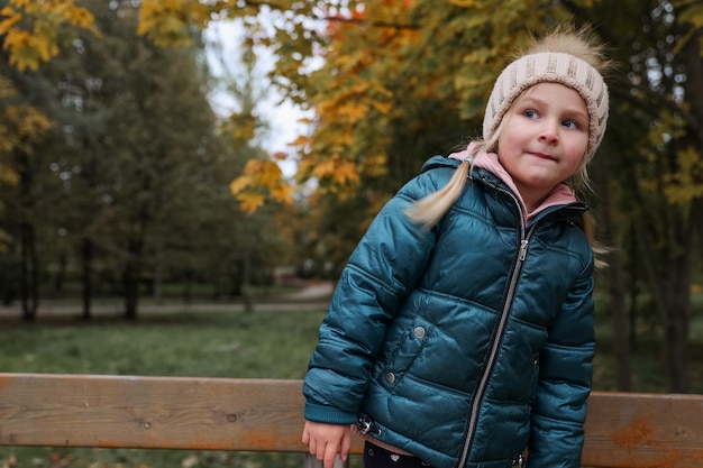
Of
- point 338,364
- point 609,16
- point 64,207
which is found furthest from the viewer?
point 64,207

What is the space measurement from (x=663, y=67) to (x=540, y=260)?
4.83 meters

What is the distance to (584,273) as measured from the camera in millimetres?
1668

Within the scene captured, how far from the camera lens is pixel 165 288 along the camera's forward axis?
3509 cm

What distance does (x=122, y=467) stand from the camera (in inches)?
183

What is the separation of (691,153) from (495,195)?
3696 mm

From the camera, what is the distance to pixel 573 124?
1.59 metres

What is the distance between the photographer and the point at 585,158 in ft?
5.62

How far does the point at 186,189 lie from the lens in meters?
18.1

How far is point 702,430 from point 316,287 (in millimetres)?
42109

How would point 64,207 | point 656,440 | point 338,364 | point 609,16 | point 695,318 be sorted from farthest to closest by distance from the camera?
point 695,318, point 64,207, point 609,16, point 656,440, point 338,364

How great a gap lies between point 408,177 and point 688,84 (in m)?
2.33

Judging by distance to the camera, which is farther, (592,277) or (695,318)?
(695,318)

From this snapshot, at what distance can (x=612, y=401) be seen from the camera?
6.66ft

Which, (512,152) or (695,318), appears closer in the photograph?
(512,152)

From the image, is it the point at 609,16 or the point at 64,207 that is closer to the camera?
the point at 609,16

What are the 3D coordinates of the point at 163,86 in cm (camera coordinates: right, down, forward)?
(-510, -399, 1761)

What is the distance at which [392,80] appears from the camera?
163 inches

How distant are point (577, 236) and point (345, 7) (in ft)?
9.25

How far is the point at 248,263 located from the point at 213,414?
77.7 feet

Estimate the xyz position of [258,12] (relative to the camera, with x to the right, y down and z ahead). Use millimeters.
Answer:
(-566, -1351, 3969)

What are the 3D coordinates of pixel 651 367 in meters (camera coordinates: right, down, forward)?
(4.73, 2.10, 10.23)

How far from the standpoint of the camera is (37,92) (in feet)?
41.0
